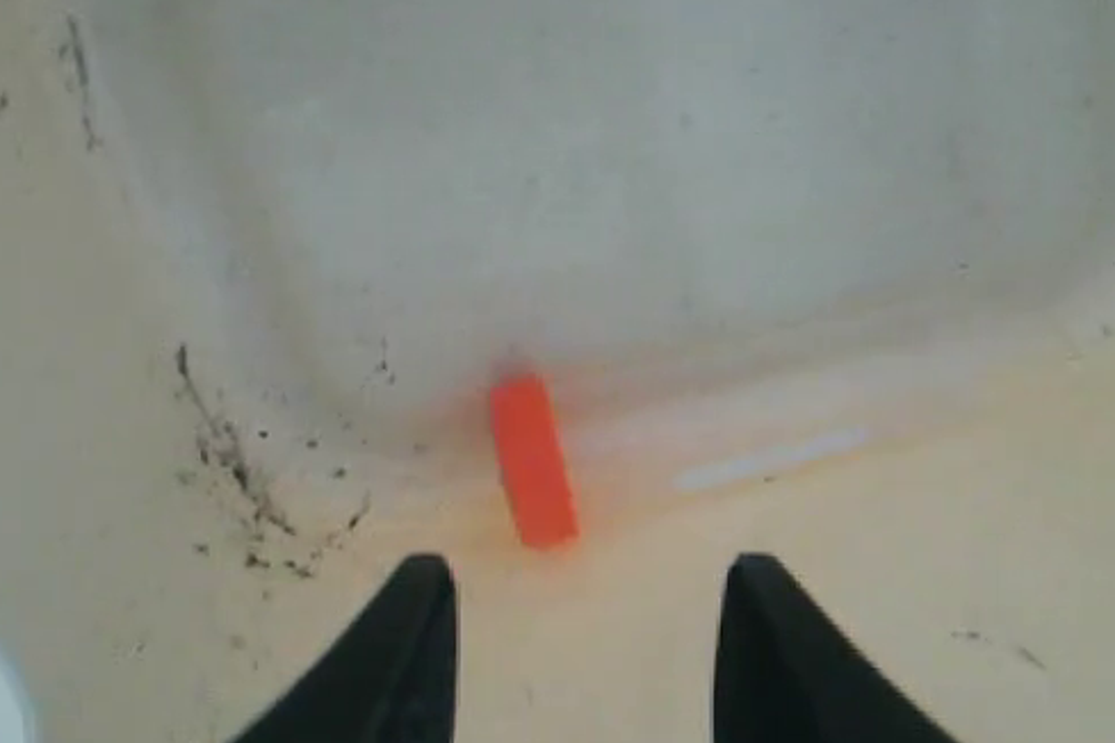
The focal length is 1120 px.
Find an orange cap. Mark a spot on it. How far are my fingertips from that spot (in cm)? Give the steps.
Where the fingertips would meet: pixel (596, 638), depth ≈ 12.0 cm
Orange cap: pixel (532, 461), depth ≈ 24.1 cm
Ahead = object depth − fingertip depth = 24.1 − 12.0 = 12.1 cm
Right of the fingertips ≈ -1.4 cm
Down from the fingertips ≈ -0.6 cm
Total distance = √(ahead² + right² + down²) = √(12.1² + (-1.4)² + (-0.6)²) = 12.2 cm
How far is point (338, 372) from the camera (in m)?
0.24
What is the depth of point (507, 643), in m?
0.26
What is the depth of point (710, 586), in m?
0.27
